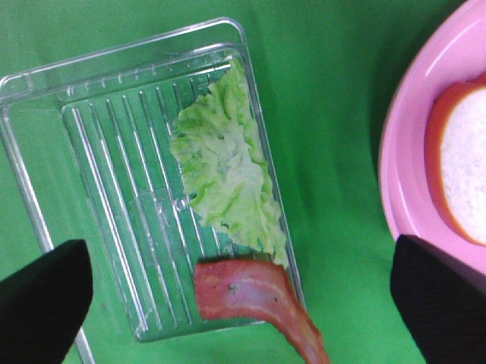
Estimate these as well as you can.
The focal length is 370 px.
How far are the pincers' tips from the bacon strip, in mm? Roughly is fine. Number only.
138
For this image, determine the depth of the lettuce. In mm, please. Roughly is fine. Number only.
239
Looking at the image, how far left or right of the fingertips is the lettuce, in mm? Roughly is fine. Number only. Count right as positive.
-9
